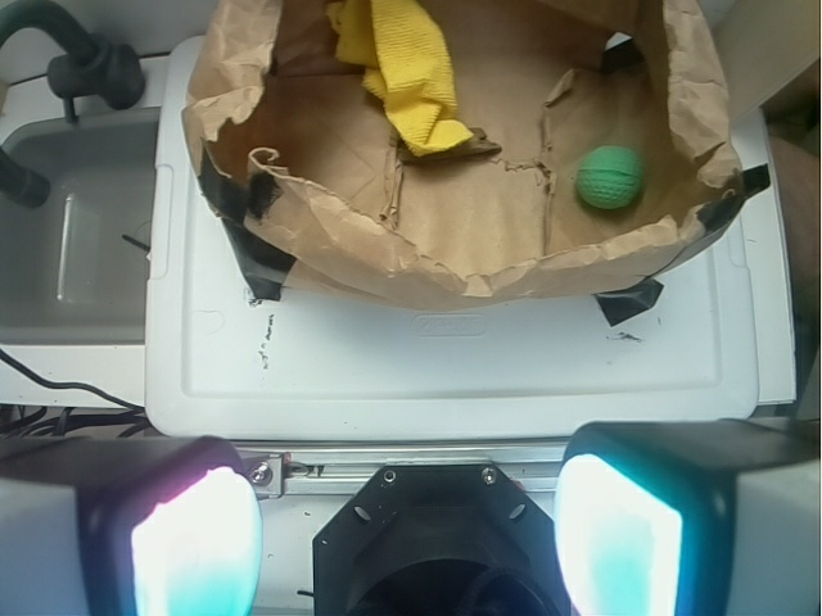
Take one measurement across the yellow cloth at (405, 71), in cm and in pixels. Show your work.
True size: about 5.6 cm
Edges: (363, 84), (448, 59)
Size in the image = sqrt((448 - 363)^2 + (84 - 59)^2) = 89 px
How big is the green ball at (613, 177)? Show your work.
True size: about 3.8 cm
Edges: (577, 177), (642, 177)
Size in the image = 642 - 577 = 65 px
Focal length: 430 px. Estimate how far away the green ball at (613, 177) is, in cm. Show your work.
Distance = focal length * true size / size in the image = 430 * 3.8 / 65 = 25.1 cm
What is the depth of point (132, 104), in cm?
30.7
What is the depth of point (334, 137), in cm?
28.4
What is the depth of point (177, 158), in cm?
29.7
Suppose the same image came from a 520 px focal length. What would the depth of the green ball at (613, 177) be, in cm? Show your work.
Distance = focal length * true size / size in the image = 520 * 3.8 / 65 = 30.4 cm
